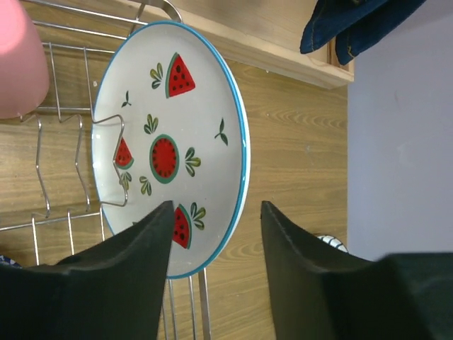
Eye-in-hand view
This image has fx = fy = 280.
1. In a top-bottom mirrored copy of this photo, which side shows the dish rack near (47, 215), left or right?
Left
2. Which side of centre, left or right, is the only one the pink cup near (24, 72) is present in?
Left
